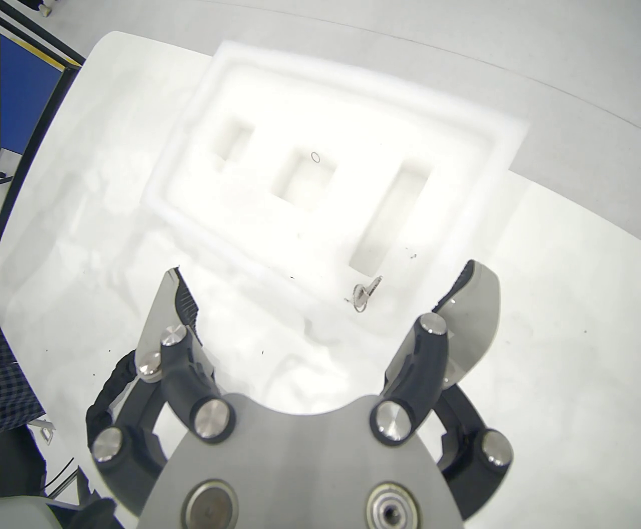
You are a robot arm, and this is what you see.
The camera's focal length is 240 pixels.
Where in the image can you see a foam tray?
<350, 81>
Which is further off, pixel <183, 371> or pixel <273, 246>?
pixel <273, 246>
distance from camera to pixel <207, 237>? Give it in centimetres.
23.3
